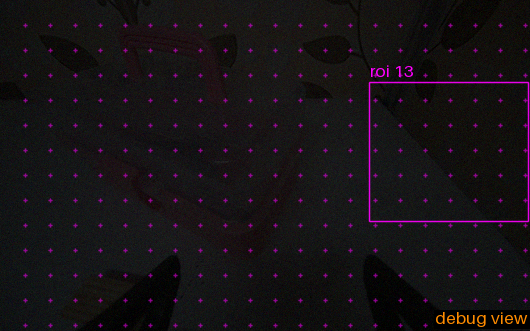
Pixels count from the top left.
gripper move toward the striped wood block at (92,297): 6.0 inches left, 3.1 inches down, 1.2 inches forward
